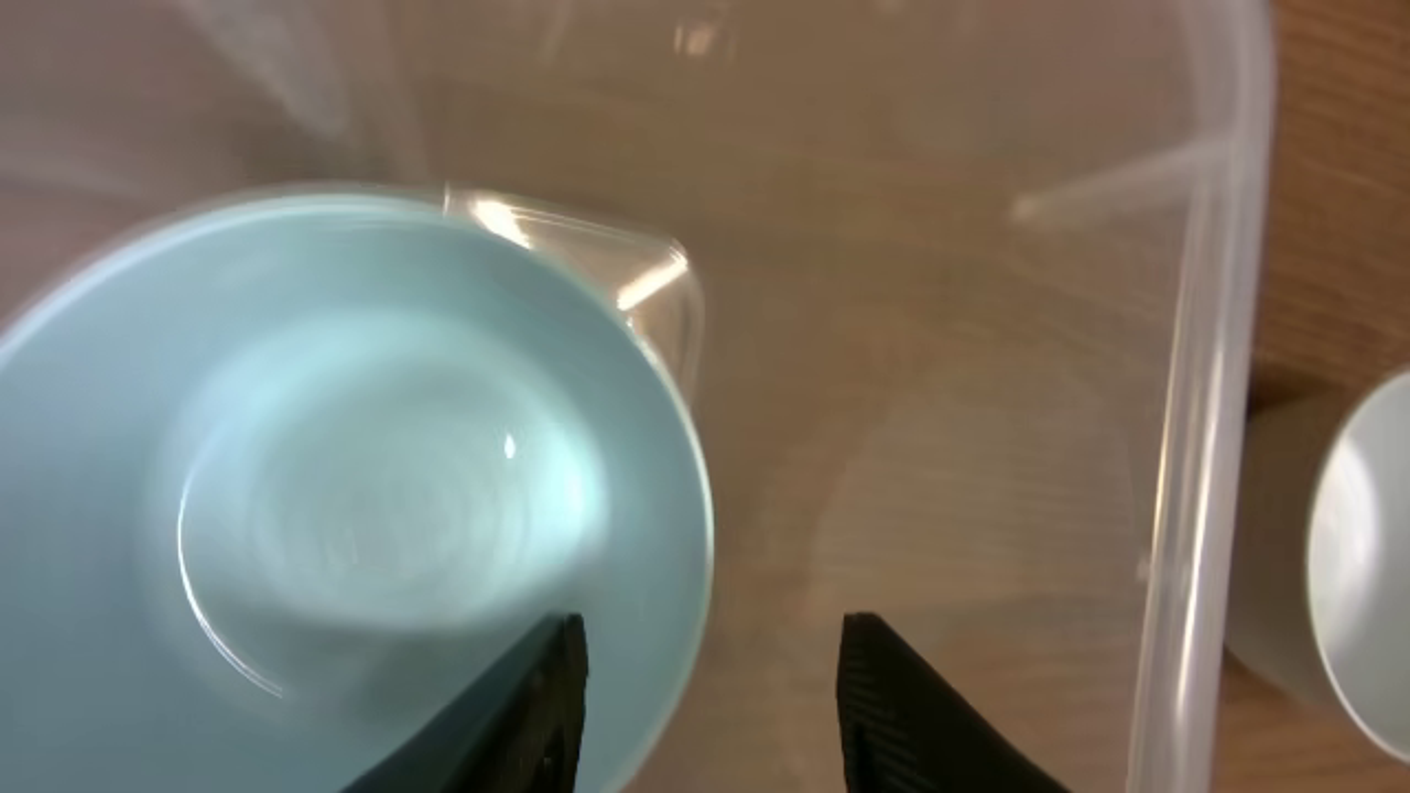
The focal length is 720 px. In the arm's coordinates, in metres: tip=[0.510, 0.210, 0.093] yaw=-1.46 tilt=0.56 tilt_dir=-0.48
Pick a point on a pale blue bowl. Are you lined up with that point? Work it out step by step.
Pale blue bowl: at (203, 675)
Going straight down, the gripper lands at: (577, 538)
Error right in the picture ≈ -0.075 m
Error up in the picture ≈ -0.018 m
Picture right, in the arm's axes = (cos(yaw), sin(yaw)) = (cos(-1.46), sin(-1.46)) = (0.111, -0.994)
Picture up, in the arm's axes = (-sin(yaw), cos(yaw)) = (0.994, 0.111)
Move = error right · picture right + error up · picture up = -0.075 · (0.111, -0.994) + (-0.018) · (0.994, 0.111) = (-0.026, 0.073) m
Target = tip + move = (0.510, 0.210) + (-0.026, 0.073) = (0.484, 0.283) m
Length of the move = √((-0.026)² + 0.073²) = 0.077 m
Lined up (within 0.02 m)? 0.077 ≥ 0.02, so no
